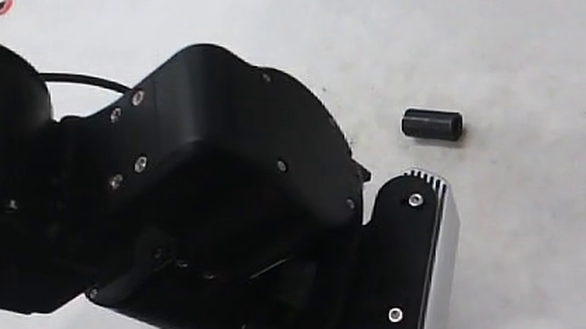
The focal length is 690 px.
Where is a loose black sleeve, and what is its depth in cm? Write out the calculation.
Pixel: (433, 127)
Edges: (402, 122), (463, 128)
Span in pixels = sqrt((463 - 402)^2 + (128 - 122)^2) = 61 px
True span: about 3.8 cm
Distance = focal length * true span / span in pixels = 690 * 3.8 / 61 = 43.0 cm
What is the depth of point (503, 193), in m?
0.392
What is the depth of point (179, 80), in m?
0.199
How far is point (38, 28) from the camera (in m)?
0.746
